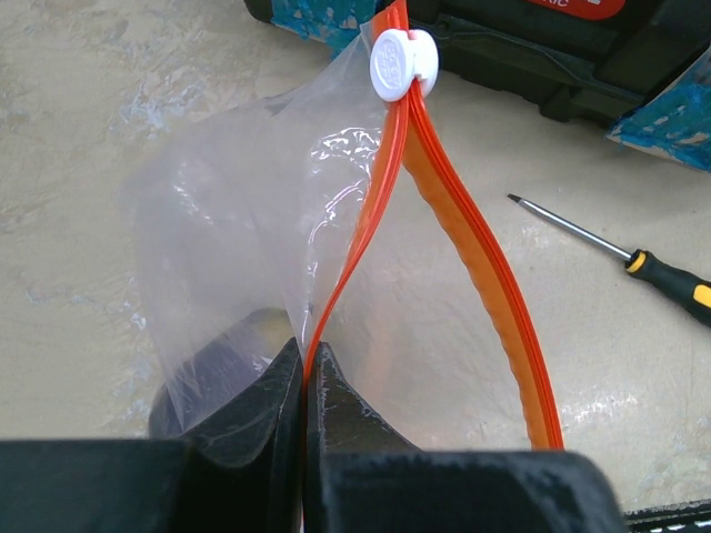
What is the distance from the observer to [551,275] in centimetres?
36.1

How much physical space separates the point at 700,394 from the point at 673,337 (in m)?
0.045

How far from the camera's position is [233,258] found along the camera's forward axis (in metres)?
0.344

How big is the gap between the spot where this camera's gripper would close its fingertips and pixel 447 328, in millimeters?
226

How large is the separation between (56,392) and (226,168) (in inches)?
8.40

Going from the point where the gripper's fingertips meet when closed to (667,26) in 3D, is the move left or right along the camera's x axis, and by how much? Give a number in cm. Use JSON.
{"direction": "right", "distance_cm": 15.1}

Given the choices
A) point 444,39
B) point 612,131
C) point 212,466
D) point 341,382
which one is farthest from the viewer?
point 612,131

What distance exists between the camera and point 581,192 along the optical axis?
1.197 feet

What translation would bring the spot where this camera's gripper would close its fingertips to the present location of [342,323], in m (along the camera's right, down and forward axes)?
(0.004, 0.018, 0.210)

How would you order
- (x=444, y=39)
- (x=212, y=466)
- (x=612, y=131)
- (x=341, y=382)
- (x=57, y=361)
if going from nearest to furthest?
(x=212, y=466), (x=341, y=382), (x=444, y=39), (x=612, y=131), (x=57, y=361)

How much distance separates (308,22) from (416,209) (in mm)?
149

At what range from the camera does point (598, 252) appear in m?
0.362

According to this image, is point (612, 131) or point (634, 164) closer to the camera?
point (612, 131)

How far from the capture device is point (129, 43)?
0.371m

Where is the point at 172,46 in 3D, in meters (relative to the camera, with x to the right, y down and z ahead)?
(-0.145, -0.174, 0.371)

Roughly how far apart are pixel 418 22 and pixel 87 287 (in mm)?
298

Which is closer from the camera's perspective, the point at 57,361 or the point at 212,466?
the point at 212,466

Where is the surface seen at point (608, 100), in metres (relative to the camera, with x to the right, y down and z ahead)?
(0.139, -0.091, 0.268)

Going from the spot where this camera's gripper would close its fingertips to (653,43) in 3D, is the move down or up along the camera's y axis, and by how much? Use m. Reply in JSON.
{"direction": "up", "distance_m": 0.128}

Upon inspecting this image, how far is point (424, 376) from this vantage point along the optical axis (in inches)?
13.98

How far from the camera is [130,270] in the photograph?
0.358 m

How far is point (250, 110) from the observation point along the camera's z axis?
364 millimetres

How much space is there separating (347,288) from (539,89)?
7.66 inches

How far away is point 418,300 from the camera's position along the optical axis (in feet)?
1.178

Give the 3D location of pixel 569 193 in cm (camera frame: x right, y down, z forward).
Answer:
(16.0, -5.4, 36.5)

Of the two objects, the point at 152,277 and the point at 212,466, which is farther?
the point at 152,277

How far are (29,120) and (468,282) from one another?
0.365 metres
